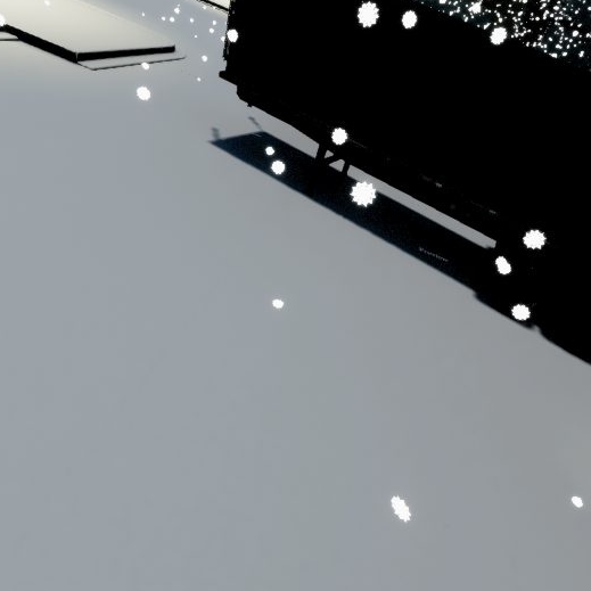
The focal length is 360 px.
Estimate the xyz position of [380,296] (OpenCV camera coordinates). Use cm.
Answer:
(138, 1, 573)

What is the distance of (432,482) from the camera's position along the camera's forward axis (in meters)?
3.64

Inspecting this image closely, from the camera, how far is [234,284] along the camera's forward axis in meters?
5.01

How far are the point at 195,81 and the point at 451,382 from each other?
11.4 meters

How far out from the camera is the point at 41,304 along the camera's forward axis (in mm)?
3984

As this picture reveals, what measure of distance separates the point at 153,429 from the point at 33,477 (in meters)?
0.85

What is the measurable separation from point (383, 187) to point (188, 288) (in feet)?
21.3

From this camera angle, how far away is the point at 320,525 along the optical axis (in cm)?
311

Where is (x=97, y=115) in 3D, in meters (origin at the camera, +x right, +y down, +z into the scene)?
(-4.04, -3.70, 7.64)

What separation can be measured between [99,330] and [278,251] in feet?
9.33

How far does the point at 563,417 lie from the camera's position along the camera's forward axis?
4824 millimetres

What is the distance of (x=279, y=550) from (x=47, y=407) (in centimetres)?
226

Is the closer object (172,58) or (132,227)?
(132,227)

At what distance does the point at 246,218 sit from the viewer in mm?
6336

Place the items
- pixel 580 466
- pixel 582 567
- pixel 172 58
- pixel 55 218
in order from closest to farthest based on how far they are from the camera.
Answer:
pixel 582 567, pixel 580 466, pixel 55 218, pixel 172 58

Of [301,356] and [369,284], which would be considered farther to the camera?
[369,284]

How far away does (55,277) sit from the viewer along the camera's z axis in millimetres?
4298

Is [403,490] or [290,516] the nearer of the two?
[290,516]

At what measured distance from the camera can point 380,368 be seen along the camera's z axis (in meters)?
4.60

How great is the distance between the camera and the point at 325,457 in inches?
140

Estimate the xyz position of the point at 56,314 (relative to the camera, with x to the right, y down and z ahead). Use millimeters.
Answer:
(-2452, 192, 3937)

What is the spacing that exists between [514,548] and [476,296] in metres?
4.17

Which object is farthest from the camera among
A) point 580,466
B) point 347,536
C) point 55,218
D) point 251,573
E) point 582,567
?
point 55,218
